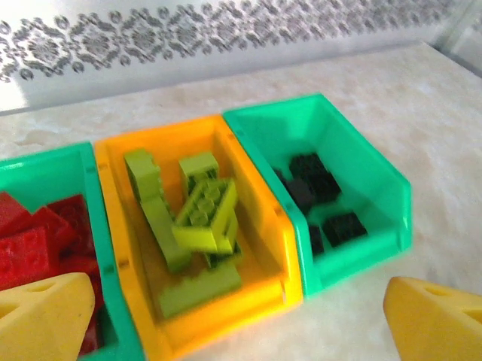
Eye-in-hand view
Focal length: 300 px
Which sideways nudge to the lime bricks located at 199,218 is the risky one with the red bricks located at 30,241 nearby, right or left from the camera's view?
Left
After mirroring the image horizontally, which of the two has the larger x coordinate, the lime bricks located at 199,218 or the red bricks located at 30,241?
The red bricks
